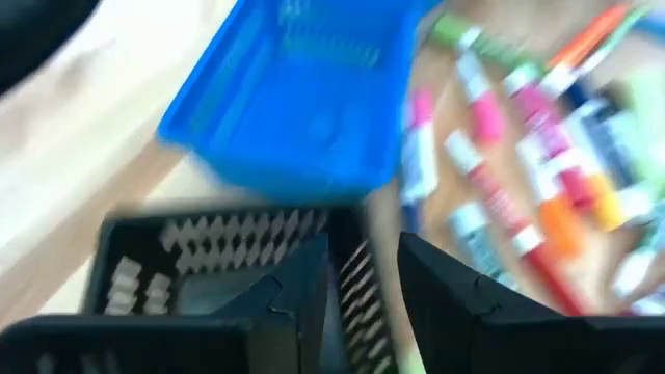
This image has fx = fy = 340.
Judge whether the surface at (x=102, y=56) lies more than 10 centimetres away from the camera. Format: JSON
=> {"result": true}
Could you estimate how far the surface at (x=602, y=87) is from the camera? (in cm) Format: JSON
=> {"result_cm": 28.2}
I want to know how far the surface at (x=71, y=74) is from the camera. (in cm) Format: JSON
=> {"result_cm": 25.0}
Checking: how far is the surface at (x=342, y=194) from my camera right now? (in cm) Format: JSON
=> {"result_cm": 15.9}
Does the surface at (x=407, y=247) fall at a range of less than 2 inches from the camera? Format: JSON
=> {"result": false}
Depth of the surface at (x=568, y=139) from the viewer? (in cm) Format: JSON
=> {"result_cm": 24.5}
